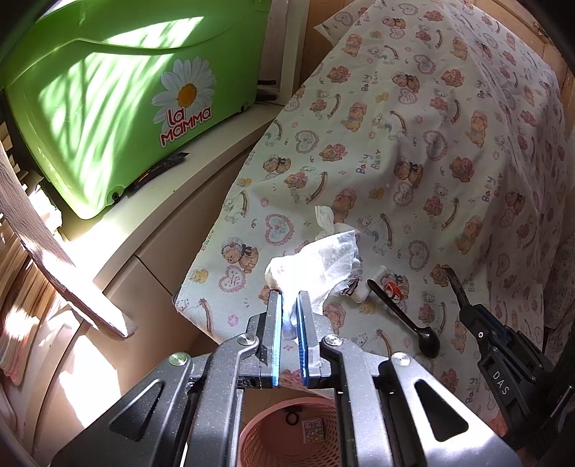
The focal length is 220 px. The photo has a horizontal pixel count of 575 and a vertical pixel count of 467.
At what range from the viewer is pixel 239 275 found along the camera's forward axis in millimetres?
209

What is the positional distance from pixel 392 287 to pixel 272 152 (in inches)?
8.70

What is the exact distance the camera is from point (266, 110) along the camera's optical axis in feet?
1.301

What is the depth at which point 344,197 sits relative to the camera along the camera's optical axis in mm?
231

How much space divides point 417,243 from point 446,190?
0.074m

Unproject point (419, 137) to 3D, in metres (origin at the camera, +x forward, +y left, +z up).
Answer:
(0.197, -0.151, 0.116)

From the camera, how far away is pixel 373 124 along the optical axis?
0.225m

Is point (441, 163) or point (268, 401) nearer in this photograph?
point (441, 163)

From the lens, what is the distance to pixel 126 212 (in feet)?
0.713

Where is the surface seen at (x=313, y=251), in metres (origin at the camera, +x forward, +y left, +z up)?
(0.127, -0.016, -0.007)

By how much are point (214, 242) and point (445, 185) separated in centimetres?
27.0

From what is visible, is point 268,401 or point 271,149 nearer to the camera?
point 271,149

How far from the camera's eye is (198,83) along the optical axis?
23.0cm

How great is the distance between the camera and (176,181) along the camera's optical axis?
0.253m

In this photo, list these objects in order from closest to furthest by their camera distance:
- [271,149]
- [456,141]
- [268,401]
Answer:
[456,141]
[271,149]
[268,401]

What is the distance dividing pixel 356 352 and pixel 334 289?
0.216ft

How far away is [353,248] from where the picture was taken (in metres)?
0.133
